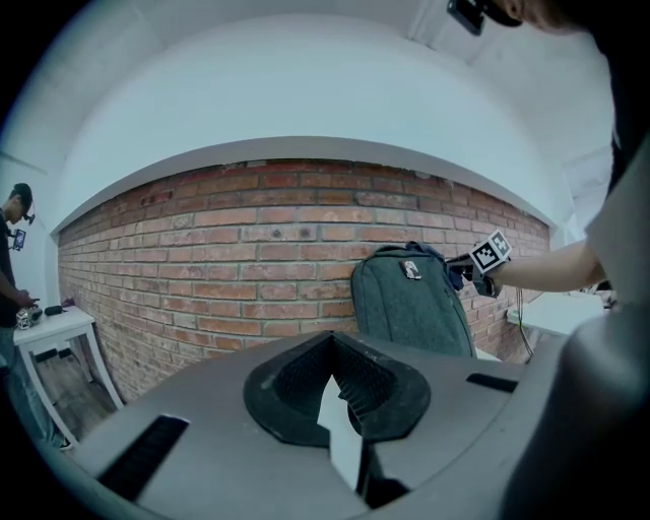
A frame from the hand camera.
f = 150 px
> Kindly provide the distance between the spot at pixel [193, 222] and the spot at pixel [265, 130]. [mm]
around 379 mm
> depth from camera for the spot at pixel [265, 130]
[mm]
around 302 mm
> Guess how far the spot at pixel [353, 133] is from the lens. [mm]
around 324 mm
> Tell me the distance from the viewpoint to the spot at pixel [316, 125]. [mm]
around 313 mm
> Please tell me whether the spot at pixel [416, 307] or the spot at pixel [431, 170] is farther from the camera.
the spot at pixel [431, 170]
